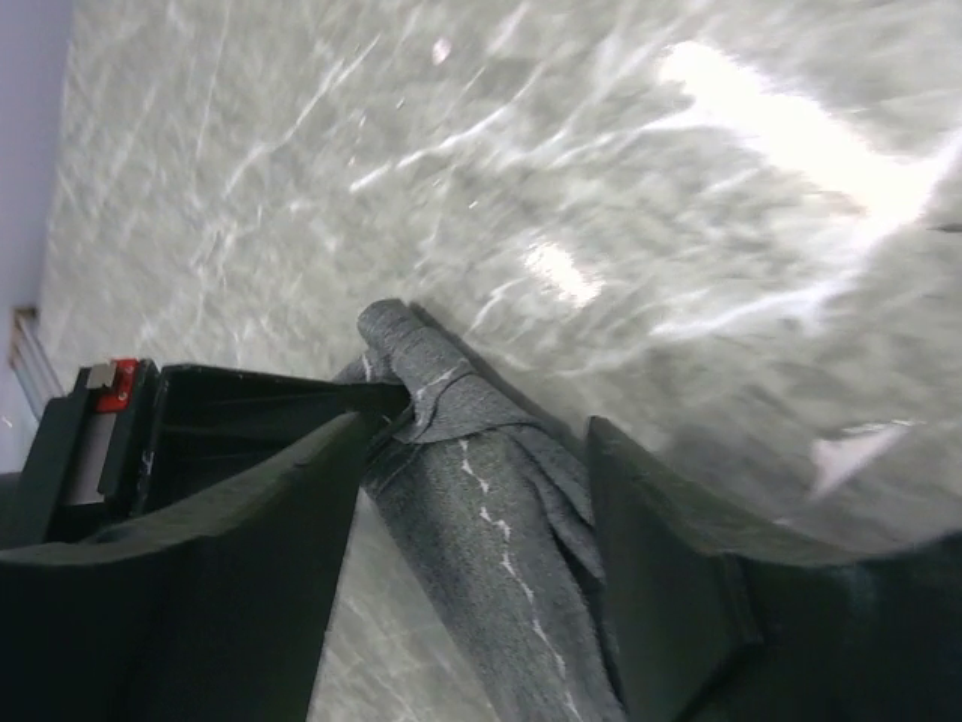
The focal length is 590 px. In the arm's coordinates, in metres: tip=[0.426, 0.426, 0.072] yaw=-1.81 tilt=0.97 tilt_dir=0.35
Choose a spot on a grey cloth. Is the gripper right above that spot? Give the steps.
Grey cloth: at (483, 500)
Going straight down, the gripper lands at: (576, 400)
Offset right in the image: about -0.025 m
Offset up in the image: about -0.034 m
Image right, in the arm's axes = (cos(yaw), sin(yaw)) = (cos(-1.81), sin(-1.81)) = (-0.237, -0.972)
Image up, in the arm's axes = (-sin(yaw), cos(yaw)) = (0.972, -0.237)
Move = offset right * image right + offset up * image up = -0.025 * (-0.237, -0.972) + (-0.034) * (0.972, -0.237) = (-0.027, 0.032) m
Goal = tip + move = (0.426, 0.426) + (-0.027, 0.032) = (0.399, 0.458) m
Length of the move = sqrt((-0.027)^2 + 0.032^2) = 0.042 m
Lined up (within 0.02 m)? 0.042 >= 0.02, so no
